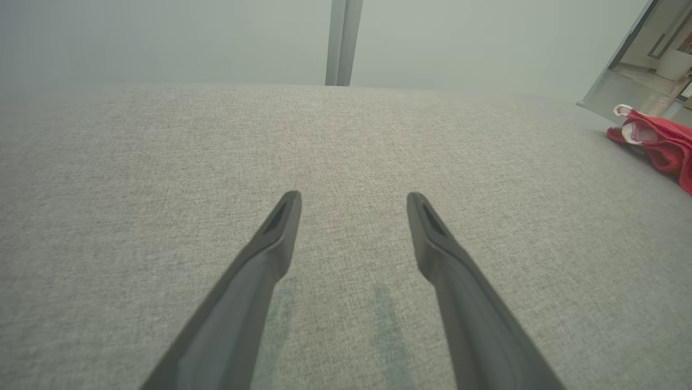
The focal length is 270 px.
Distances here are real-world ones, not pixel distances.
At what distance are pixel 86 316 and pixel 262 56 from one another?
595 millimetres

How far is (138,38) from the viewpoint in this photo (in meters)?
0.493

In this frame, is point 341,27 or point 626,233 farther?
point 341,27

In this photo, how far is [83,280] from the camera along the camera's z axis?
11.5cm

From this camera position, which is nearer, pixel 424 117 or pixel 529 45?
pixel 424 117

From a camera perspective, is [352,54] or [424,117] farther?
[352,54]

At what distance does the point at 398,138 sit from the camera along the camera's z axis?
24.9 cm

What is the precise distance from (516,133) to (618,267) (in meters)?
0.180

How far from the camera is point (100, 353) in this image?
0.319 feet

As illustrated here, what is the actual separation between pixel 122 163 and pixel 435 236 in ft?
0.669

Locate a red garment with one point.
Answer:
(657,143)

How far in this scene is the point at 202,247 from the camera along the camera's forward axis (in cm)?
13.6

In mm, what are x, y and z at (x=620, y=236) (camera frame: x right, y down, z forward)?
(215, 40, 196)

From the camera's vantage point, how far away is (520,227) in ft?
0.602

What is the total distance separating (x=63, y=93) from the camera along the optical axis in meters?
0.242

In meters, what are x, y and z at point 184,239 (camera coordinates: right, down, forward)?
(-0.086, 0.028, 0.138)

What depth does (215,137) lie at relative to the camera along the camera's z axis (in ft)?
0.688

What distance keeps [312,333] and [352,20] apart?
0.665 metres
